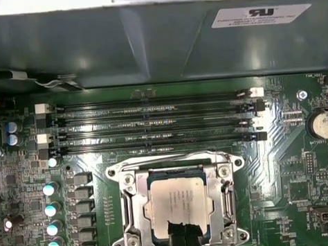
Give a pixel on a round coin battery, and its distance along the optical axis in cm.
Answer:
[324,125], 20.1 cm

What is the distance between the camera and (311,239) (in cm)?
20.6

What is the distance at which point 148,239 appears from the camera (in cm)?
19.8

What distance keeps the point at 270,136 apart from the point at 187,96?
0.229ft

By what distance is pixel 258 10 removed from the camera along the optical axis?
0.296 ft

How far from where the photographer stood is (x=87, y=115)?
0.204 meters

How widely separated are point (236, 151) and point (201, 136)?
0.030 m

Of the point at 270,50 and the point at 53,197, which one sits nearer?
the point at 270,50

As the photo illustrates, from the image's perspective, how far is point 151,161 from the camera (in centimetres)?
20.3

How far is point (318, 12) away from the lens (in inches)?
3.77

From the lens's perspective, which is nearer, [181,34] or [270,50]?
[181,34]

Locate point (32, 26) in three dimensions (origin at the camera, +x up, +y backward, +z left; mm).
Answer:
(34, -97, 46)

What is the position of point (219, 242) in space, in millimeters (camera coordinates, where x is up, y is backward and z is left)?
(-88, -198, -40)

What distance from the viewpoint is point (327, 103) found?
208mm

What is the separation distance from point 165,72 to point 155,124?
0.145 feet

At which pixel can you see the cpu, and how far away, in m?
(176, 200), 0.197 m

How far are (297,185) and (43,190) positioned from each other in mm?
189

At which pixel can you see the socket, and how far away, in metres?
(128,200), 0.200 metres

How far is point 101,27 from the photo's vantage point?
3.96 inches
